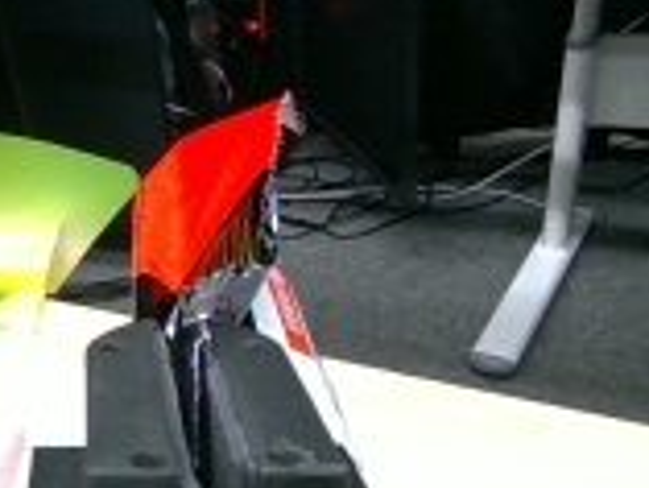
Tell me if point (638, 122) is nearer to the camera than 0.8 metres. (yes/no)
No.
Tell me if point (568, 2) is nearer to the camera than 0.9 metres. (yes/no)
No.
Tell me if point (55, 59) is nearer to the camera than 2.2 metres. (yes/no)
Yes.
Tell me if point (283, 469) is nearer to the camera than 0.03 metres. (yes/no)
No.
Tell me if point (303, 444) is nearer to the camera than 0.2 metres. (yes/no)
Yes.
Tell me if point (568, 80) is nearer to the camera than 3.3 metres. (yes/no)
Yes.
